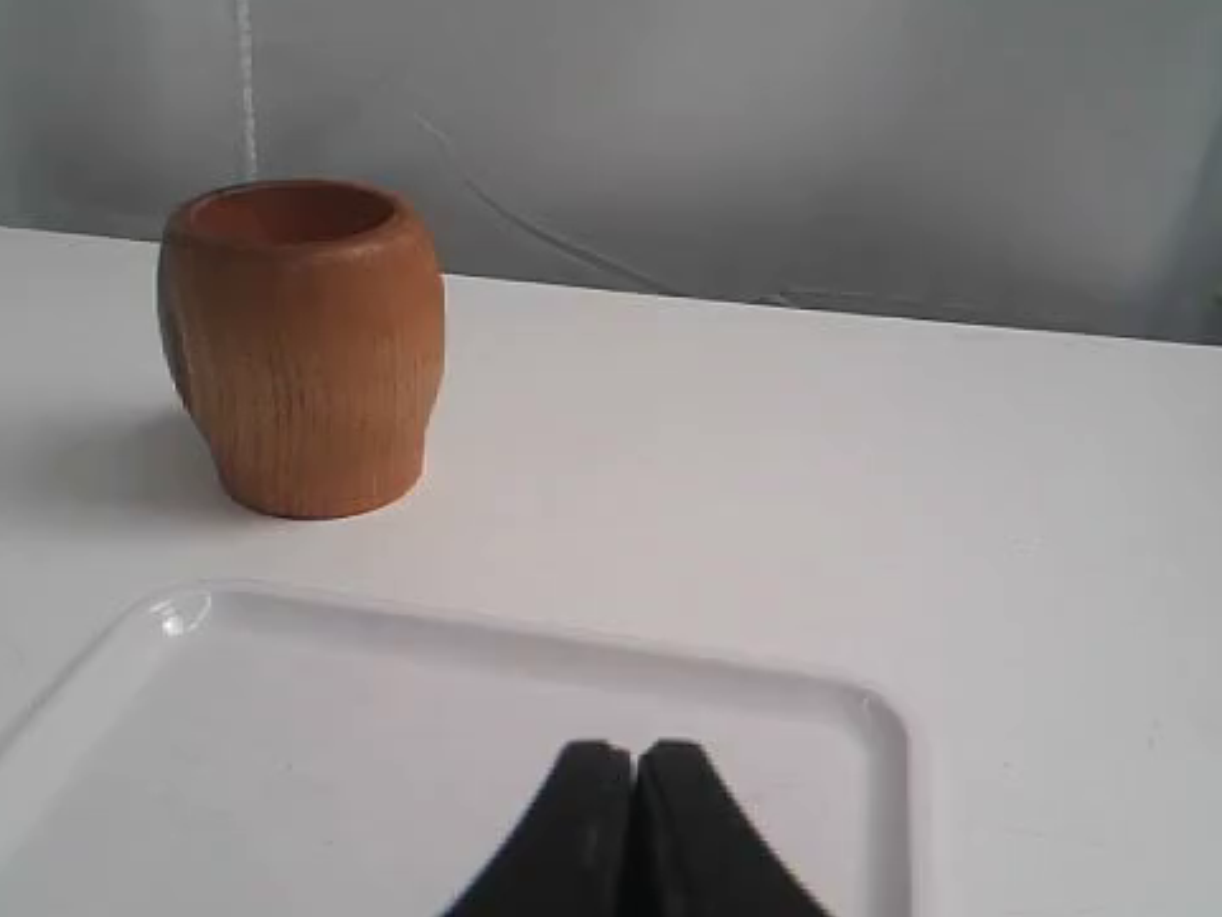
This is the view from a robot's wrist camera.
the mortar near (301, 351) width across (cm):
10.2
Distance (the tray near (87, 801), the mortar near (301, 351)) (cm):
16.6
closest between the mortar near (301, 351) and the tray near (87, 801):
tray
